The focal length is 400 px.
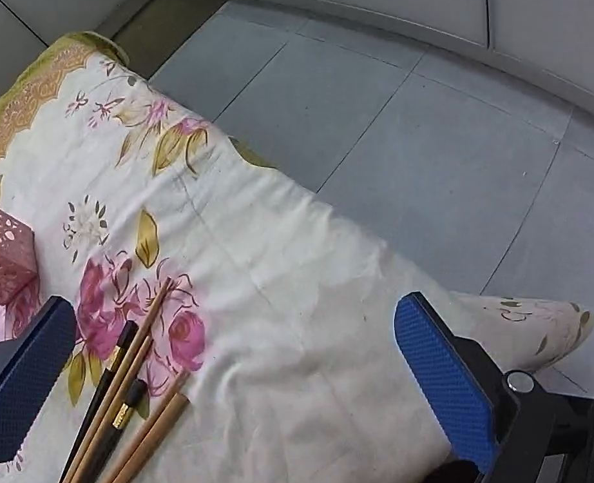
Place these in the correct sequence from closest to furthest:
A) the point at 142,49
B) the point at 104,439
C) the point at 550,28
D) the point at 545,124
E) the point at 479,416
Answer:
1. the point at 479,416
2. the point at 104,439
3. the point at 550,28
4. the point at 545,124
5. the point at 142,49

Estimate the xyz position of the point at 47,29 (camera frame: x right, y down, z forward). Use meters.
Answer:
(-0.749, -0.636, 0.909)

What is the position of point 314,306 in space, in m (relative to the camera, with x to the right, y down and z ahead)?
(0.010, 0.037, 0.227)

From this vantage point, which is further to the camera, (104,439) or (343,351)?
(104,439)

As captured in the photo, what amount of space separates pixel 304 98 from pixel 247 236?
52.8 centimetres

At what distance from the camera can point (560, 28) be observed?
374 mm

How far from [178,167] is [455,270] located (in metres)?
0.39

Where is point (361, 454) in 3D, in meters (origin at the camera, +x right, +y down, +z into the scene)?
(0.037, 0.112, 0.186)

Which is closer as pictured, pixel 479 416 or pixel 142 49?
pixel 479 416

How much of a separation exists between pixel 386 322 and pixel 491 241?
378 millimetres

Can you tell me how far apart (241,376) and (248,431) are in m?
0.03

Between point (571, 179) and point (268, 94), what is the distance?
1.903 ft

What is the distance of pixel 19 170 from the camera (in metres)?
0.42

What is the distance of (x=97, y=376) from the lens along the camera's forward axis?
0.26 m

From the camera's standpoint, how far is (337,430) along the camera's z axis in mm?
196

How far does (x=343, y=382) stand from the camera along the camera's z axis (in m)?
0.20

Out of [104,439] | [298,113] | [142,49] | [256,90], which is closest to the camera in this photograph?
[104,439]

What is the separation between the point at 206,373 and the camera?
236mm

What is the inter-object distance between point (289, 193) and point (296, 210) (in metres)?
0.02

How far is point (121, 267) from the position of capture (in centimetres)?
28.9

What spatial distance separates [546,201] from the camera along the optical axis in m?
0.49

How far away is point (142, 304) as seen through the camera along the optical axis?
0.28 metres

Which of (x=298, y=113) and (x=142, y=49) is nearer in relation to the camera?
(x=298, y=113)
